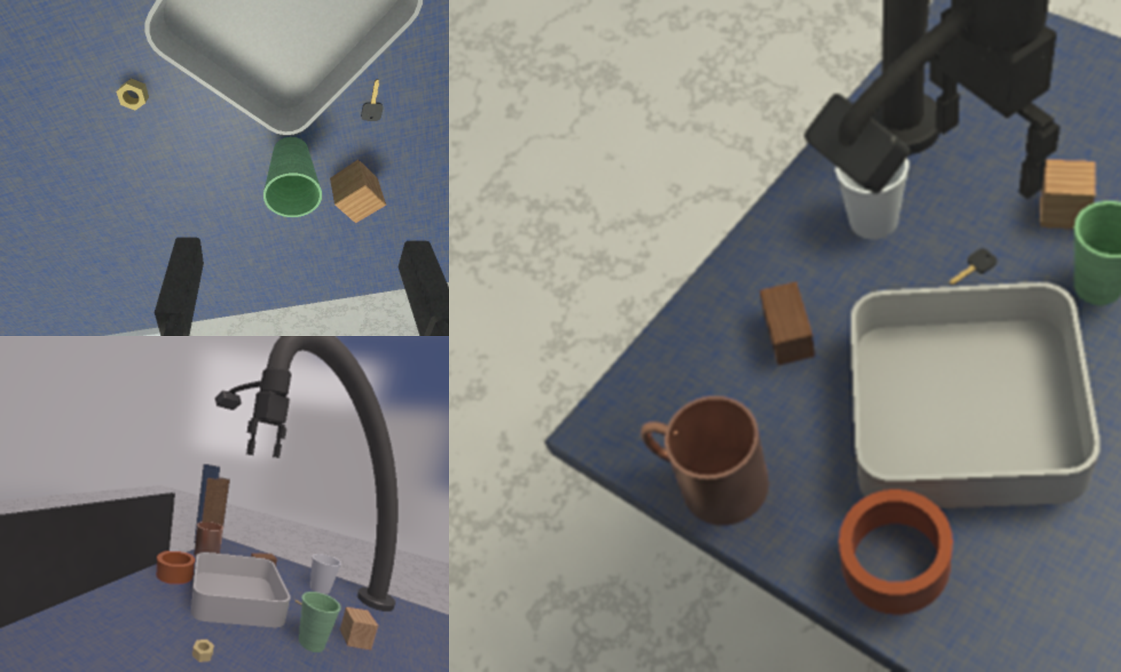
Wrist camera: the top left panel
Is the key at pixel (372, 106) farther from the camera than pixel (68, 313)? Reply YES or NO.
NO
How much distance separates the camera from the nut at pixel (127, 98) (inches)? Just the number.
19.8
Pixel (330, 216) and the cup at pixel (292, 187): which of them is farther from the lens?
pixel (330, 216)
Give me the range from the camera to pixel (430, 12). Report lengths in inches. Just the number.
15.6
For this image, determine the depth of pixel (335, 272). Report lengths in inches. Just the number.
26.8
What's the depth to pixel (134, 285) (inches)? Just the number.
29.9
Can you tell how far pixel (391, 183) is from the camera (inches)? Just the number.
21.5
